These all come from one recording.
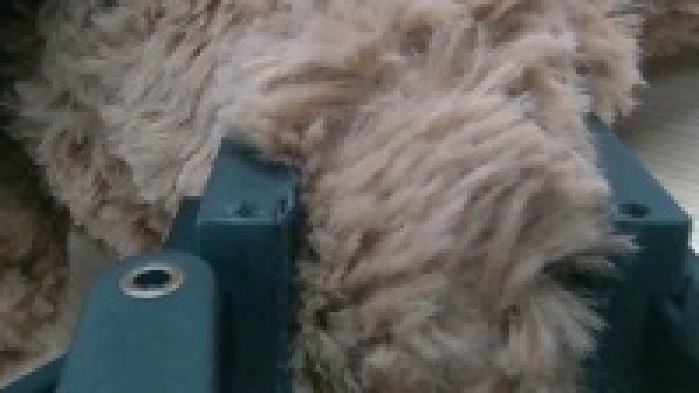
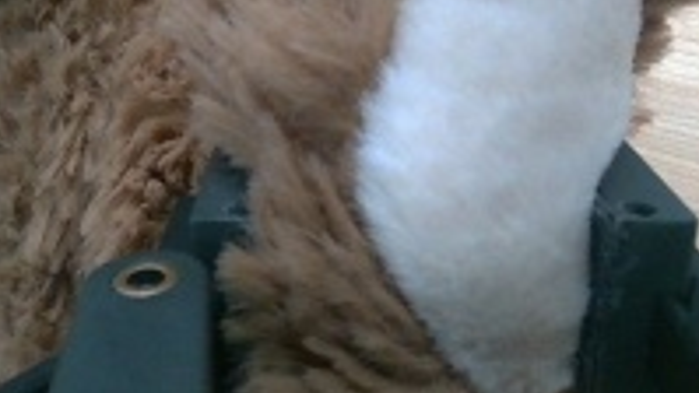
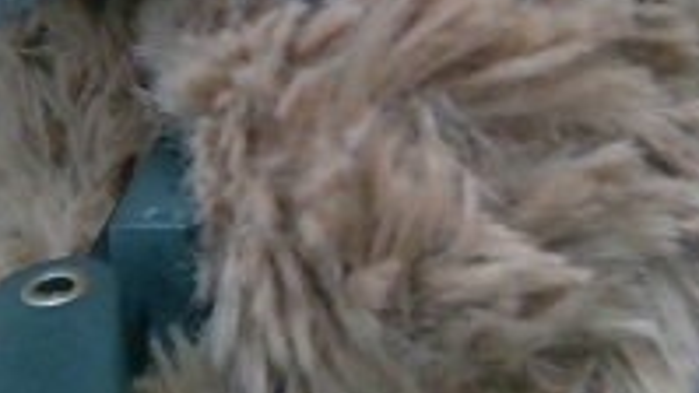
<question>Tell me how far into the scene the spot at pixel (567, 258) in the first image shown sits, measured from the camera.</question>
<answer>About 7.7 cm</answer>
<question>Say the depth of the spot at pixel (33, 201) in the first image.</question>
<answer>About 16.6 cm</answer>
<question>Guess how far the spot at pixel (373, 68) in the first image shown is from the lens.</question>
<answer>About 8.4 cm</answer>
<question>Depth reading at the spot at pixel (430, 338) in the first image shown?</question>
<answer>About 7.7 cm</answer>
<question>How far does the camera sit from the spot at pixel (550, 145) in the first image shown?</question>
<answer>About 7.8 cm</answer>
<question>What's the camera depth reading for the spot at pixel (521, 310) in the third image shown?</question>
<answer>About 6.7 cm</answer>
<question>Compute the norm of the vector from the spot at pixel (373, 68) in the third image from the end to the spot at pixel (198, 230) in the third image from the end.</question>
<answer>About 2.6 cm</answer>
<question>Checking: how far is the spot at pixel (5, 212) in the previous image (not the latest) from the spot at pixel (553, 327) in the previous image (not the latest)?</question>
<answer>About 9.7 cm</answer>
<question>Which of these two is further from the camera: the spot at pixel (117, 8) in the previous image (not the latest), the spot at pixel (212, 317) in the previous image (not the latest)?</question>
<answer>The spot at pixel (117, 8) in the previous image (not the latest)</answer>
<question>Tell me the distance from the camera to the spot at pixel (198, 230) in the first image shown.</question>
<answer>About 7.4 cm</answer>
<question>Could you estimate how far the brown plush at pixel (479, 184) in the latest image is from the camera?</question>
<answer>About 6.8 cm</answer>
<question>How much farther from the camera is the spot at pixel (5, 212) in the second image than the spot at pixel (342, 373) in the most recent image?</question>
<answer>6.7 cm</answer>
